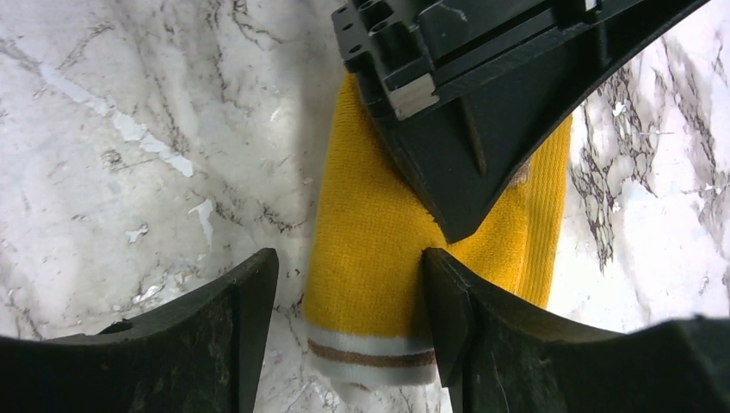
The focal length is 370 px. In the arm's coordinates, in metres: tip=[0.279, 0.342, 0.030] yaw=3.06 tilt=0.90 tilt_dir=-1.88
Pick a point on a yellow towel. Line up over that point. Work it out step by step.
Yellow towel: pixel (368, 340)
Spot straight below the gripper: (350, 255)
Gap right in the picture: about 0.001 m
Gap up in the picture: about -0.027 m
Picture right, in the arm's axes = (cos(yaw), sin(yaw)) = (cos(3.06), sin(3.06)) = (-0.997, 0.082)
Picture up, in the arm's axes = (-sin(yaw), cos(yaw)) = (-0.082, -0.997)
Move = gap right * picture right + gap up * picture up = 0.001 * (-0.997, 0.082) + (-0.027) * (-0.082, -0.997) = (0.001, 0.027) m
Goal = tip + move = (0.279, 0.342) + (0.001, 0.027) = (0.280, 0.369) m
Length of the move = sqrt(0.001^2 + 0.027^2) = 0.027 m
Lined up already (within 0.02 m)? 0.027 >= 0.02, so no
